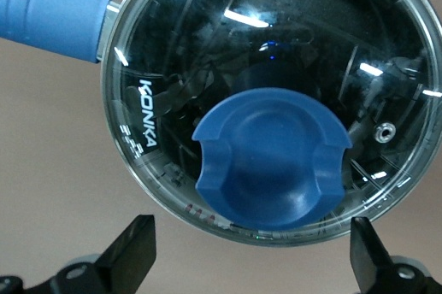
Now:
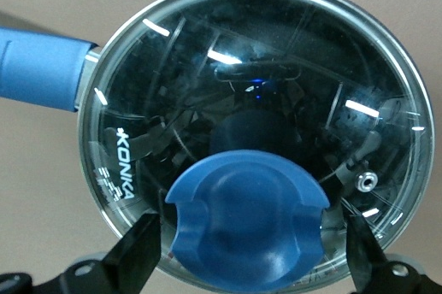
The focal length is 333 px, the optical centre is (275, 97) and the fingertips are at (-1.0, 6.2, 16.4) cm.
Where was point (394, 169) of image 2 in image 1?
[409, 124]
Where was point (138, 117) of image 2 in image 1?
[157, 76]
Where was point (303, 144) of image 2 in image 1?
[321, 97]
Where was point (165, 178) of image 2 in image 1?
[184, 134]
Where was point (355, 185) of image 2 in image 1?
[370, 139]
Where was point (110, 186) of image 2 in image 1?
[132, 144]
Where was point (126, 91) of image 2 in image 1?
[146, 50]
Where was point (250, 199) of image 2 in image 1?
[272, 141]
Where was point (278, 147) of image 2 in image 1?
[301, 90]
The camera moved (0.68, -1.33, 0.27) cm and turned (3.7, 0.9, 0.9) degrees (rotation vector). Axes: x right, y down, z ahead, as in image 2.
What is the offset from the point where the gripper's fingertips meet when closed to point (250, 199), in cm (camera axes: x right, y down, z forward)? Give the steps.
Match in image 1: (272, 141)
Lens distortion: small
With the camera's turn undone = (272, 141) rotated by (-3.7, -0.9, -0.9) degrees = (268, 163)
Parallax in y = 163 − 199 = -36 px
Pixels from centre = 163 − 97 = 66 px
Depth = (focal length × move down − pixels from centre × move ahead) / parallax = (333 × (-1.33) − 66 × 0.27) / (-36) = (-442.89 − 17.82) / (-36) = -460.71 / (-36) = 12.8 cm
Right of the camera = (x − centre x) × depth / focal length = (250 − 275) × 12.8 / 333 = -1.0 cm
Down from the camera = (y − centre y) × depth / focal length = (199 − 97) × 12.8 / 333 = 3.9 cm
From the fingertips = (right, down, depth) − fingertips = (-1.0, 3.9, 12.8) − (-1.0, 6.2, 16.4) = (0.0, -2.3, -3.6) cm
Would closing now pinch that exact spot? no
